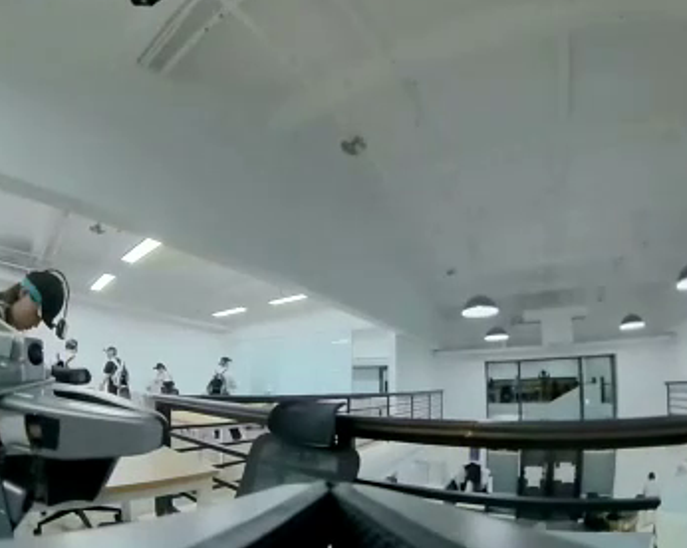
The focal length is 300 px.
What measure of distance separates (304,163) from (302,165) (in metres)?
0.03

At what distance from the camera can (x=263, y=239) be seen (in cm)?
286.4

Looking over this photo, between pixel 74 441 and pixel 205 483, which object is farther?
pixel 205 483

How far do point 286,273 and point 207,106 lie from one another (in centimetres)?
173.9

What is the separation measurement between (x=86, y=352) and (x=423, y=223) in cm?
647.8

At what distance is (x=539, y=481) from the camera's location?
573.1 cm

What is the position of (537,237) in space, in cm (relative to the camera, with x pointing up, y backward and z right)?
(64.8, -418.2, 293.3)

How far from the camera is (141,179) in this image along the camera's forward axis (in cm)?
195.5

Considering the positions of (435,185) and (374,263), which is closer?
(435,185)

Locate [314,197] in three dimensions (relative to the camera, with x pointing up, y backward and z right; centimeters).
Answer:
(89.0, -347.7, -32.8)

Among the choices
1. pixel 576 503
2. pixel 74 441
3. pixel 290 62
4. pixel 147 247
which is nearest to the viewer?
pixel 74 441

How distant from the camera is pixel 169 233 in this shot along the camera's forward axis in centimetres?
211.5

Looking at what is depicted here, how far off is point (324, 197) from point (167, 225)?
6.213 ft

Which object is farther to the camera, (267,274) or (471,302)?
(471,302)

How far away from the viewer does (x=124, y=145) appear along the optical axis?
1.85 m

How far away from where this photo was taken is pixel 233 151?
2.63 meters

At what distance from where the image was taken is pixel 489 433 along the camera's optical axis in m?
0.71

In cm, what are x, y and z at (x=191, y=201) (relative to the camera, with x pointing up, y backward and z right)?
(61.7, -228.4, -121.3)

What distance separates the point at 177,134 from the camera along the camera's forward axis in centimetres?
219.9

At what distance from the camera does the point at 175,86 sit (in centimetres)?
216.8

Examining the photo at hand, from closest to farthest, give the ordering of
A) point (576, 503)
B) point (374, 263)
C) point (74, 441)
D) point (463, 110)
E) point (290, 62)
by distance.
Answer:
point (74, 441), point (576, 503), point (290, 62), point (463, 110), point (374, 263)

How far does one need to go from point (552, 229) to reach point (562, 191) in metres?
0.78

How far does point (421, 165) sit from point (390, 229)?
114.7 cm
